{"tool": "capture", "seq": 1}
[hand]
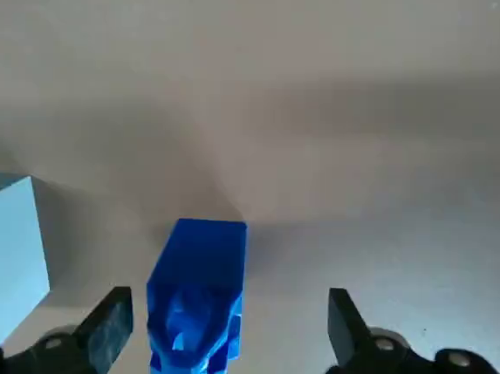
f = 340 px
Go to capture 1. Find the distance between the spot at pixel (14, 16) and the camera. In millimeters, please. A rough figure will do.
179
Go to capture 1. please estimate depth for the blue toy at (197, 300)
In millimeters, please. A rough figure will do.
152
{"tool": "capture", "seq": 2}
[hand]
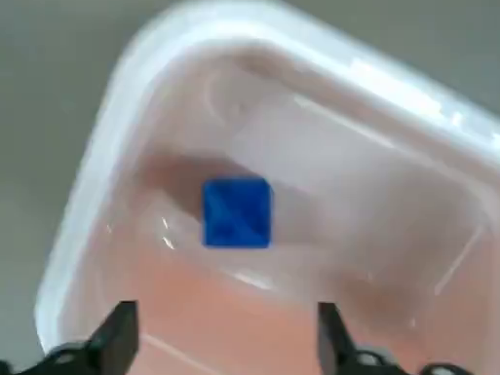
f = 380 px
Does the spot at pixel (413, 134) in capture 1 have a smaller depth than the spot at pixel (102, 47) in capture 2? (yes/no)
Yes.
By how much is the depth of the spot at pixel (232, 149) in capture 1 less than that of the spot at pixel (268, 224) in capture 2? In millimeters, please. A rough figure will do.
112
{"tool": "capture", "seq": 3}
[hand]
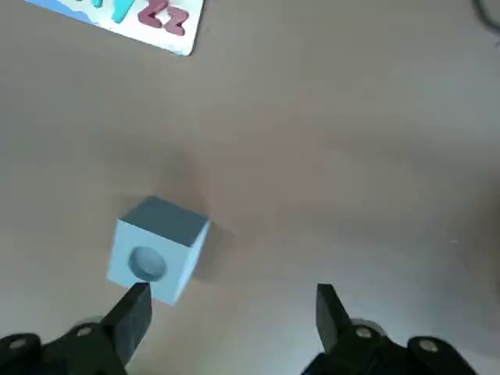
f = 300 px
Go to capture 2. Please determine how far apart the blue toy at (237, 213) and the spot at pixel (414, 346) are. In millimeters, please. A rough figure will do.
234
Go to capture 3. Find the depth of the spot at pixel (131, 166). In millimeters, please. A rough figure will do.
406
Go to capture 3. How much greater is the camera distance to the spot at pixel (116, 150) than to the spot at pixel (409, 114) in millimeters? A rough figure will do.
64
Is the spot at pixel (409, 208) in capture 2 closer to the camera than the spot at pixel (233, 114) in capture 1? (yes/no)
No.
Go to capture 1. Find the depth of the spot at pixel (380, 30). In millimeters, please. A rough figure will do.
176
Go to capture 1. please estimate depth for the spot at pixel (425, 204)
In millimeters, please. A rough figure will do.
210
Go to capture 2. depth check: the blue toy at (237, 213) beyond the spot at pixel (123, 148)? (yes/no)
Yes.
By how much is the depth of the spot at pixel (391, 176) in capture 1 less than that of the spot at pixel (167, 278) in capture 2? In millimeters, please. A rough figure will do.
114
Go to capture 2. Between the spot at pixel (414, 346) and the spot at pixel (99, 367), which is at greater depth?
spot at pixel (414, 346)
